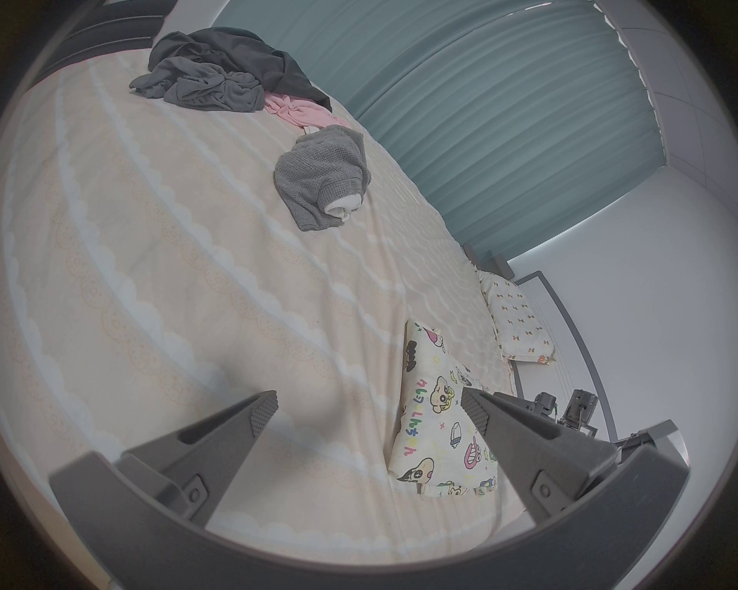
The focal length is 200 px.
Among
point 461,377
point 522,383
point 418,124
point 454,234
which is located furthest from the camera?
point 454,234

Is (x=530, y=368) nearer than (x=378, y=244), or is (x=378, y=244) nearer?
(x=378, y=244)

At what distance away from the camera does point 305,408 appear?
0.459 ft

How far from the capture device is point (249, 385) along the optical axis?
0.392 feet

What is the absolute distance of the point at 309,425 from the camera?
0.14 m

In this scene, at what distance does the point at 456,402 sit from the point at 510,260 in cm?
186.9

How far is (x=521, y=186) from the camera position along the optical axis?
114.2 centimetres

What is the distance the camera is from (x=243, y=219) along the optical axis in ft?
0.56

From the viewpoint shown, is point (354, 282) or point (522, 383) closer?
point (354, 282)

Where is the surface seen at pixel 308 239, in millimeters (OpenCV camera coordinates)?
(-71, -68, 230)

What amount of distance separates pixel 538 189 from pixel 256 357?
6.213 feet

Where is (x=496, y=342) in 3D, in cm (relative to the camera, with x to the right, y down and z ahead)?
(61.8, 22.7, 83.8)

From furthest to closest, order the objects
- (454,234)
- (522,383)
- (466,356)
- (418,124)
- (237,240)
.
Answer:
(454,234), (418,124), (522,383), (466,356), (237,240)

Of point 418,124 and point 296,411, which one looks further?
point 418,124

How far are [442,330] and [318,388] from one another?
31.1cm

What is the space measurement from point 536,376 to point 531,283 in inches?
29.20

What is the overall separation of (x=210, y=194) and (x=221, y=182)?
0.03 meters

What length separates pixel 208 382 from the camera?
0.330ft

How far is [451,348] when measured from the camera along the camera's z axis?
39.5 centimetres

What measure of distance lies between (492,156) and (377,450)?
167.6 cm

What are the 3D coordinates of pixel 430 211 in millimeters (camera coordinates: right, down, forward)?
(339, -451, 1003)

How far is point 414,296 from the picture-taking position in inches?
14.11

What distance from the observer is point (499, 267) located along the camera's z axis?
145.7 cm
